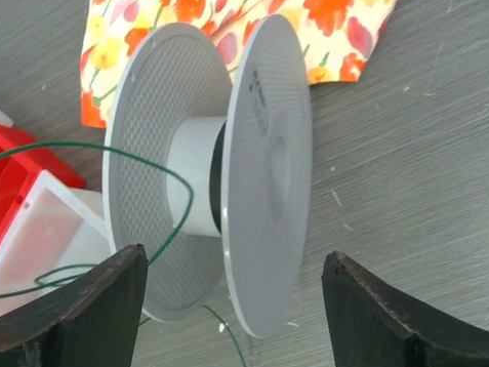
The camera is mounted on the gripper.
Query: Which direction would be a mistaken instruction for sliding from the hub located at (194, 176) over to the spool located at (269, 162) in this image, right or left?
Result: left
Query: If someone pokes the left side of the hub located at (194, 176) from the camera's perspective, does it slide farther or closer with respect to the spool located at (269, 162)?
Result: closer
